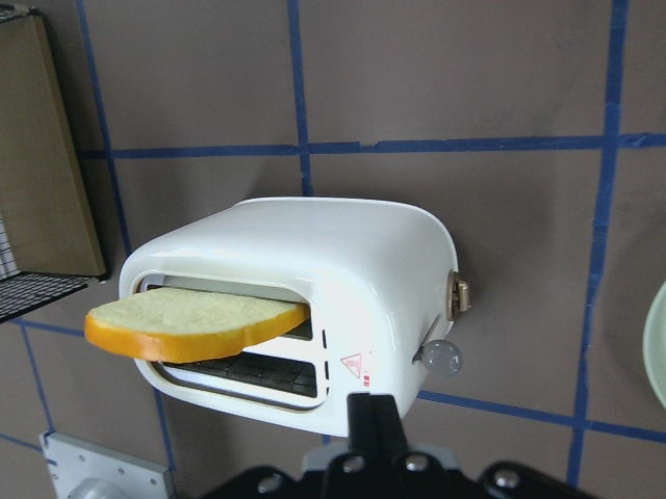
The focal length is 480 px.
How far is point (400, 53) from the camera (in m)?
0.386
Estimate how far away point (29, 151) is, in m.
0.564
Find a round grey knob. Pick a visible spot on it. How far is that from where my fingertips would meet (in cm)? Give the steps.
Where the fingertips would meet: pixel (371, 427), depth: about 16.0 cm
Round grey knob: pixel (440, 356), depth: about 28.9 cm
Forward = object depth - fingertip depth = 28.9 - 16.0 = 12.9 cm
Right of the fingertips: about 5.0 cm
Down from the fingertips: about 0.6 cm
Straight-line distance = sqrt(forward^2 + right^2 + down^2) = sqrt(12.9^2 + 5.0^2 + 0.6^2) = 13.8 cm
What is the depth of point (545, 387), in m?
0.418
